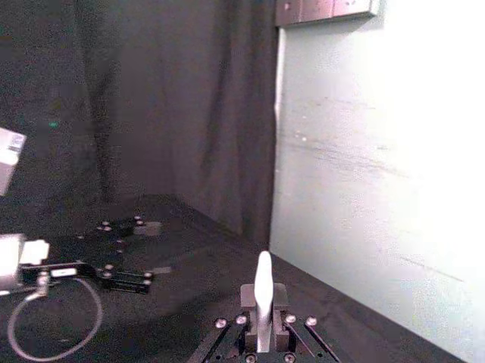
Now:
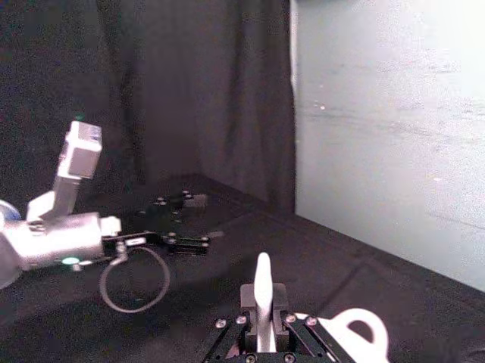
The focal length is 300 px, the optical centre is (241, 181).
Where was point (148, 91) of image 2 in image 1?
[123, 103]
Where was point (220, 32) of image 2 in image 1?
[206, 52]
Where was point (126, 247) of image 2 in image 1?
[49, 279]
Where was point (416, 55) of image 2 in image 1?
[399, 96]
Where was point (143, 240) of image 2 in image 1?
[74, 271]
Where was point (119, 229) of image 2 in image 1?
[45, 256]
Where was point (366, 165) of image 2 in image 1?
[344, 202]
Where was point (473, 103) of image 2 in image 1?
[452, 149]
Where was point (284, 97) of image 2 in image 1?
[266, 124]
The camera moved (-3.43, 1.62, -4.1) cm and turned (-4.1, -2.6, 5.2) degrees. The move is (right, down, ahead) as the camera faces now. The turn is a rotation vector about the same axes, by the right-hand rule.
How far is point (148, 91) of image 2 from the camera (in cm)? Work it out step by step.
In image 1: (123, 103)
Lens distortion: small
Corrected for the turn = (123, 103) rotated by (4.1, 2.6, -5.2) degrees = (129, 92)
Disparity in x = 129 - 148 = -19 px
Pixels from centre = 129 - 241 = -112 px
Depth = (focal length * move right - pixels from centre * move ahead) / disparity = (300 * (-3.43) - (-112) * (-4.1)) / (-19) = (-1029 - 459.2) / (-19) = -1488.2 / (-19) = 78.3 cm
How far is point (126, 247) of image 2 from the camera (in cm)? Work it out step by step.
In image 1: (49, 279)
Lens distortion: small
Corrected for the turn = (49, 279) rotated by (4.1, 2.6, -5.2) degrees = (80, 269)
Disparity in x = 80 - 126 = -46 px
Pixels from centre = 80 - 241 = -161 px
Depth = (focal length * move right - pixels from centre * move ahead) / disparity = (300 * (-3.43) - (-161) * (-4.1)) / (-46) = (-1029 - 660.1) / (-46) = -1689.1 / (-46) = 36.7 cm
